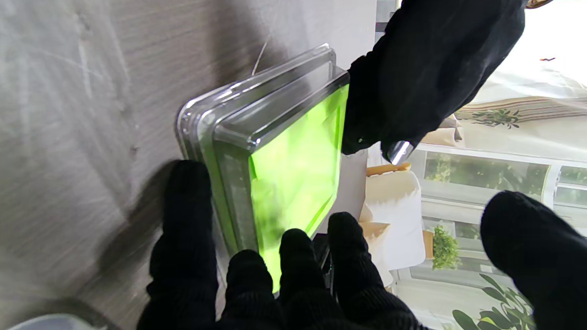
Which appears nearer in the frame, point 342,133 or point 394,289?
point 342,133

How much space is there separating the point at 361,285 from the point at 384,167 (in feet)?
2.610

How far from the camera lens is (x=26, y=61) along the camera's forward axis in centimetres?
7.3

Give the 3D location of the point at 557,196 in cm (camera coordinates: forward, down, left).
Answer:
(70.9, 8.1, -68.4)

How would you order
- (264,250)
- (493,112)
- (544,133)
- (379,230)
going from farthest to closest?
(493,112), (544,133), (379,230), (264,250)

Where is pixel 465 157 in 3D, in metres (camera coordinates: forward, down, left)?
(0.774, -0.021, -0.480)

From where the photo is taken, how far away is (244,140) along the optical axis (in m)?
0.133

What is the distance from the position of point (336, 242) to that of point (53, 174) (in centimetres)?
10.2

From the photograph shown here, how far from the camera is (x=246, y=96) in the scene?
16.0cm

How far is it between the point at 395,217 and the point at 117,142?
0.768m

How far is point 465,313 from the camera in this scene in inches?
20.90

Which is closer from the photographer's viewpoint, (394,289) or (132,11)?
(132,11)

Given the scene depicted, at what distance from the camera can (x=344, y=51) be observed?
374 millimetres

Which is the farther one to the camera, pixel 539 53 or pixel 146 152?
pixel 539 53

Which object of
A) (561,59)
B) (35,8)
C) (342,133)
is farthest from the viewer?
(561,59)

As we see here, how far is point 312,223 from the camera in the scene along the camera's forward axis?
0.763ft

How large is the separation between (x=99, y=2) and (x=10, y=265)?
0.262 feet

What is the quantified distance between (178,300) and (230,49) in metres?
0.126

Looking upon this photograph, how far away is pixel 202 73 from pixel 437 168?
2.717 ft

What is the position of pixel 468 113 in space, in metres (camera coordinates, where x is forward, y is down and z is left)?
(1.572, -0.293, -0.998)

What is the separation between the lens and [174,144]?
0.126 m

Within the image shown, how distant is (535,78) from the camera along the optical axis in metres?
1.765

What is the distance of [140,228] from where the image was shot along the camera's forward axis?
116 millimetres
